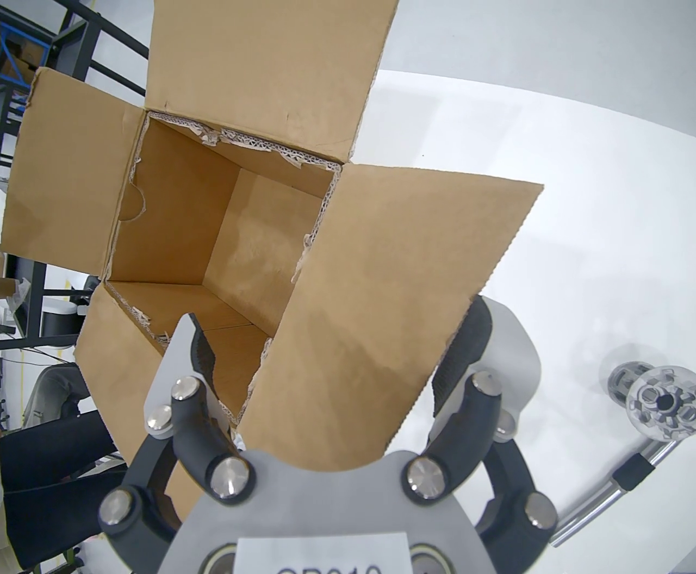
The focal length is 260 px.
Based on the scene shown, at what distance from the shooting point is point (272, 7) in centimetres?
18.4

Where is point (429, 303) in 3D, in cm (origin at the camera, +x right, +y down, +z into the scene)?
(4.6, 0.9, 13.1)

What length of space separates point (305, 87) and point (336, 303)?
0.516 ft

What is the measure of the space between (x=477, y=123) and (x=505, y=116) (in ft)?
0.092

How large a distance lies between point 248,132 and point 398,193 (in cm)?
15.3

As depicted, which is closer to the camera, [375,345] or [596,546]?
[375,345]

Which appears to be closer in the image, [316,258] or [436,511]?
[436,511]

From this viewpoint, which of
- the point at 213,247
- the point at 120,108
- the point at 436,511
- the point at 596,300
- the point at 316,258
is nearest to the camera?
the point at 436,511

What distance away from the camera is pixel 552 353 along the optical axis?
0.819 feet

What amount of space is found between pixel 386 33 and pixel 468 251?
0.474ft

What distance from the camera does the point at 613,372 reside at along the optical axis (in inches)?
8.89

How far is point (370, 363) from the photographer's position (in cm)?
14.9

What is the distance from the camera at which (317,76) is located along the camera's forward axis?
17.6cm

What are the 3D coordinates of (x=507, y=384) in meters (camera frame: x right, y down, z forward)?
(0.050, 0.029, 0.075)

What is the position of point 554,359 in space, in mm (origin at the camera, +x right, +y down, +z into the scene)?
(215, 71, 249)

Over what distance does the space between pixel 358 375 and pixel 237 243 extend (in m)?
0.360

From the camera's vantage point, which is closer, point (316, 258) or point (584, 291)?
point (316, 258)

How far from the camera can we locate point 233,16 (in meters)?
0.204

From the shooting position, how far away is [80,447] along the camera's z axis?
0.642 meters

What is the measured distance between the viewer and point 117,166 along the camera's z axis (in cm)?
31.9

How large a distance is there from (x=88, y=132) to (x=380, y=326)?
0.408 meters

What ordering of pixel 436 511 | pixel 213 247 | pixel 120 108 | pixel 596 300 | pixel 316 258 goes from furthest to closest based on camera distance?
pixel 213 247 > pixel 120 108 > pixel 596 300 > pixel 316 258 > pixel 436 511

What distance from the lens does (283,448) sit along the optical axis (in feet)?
0.610
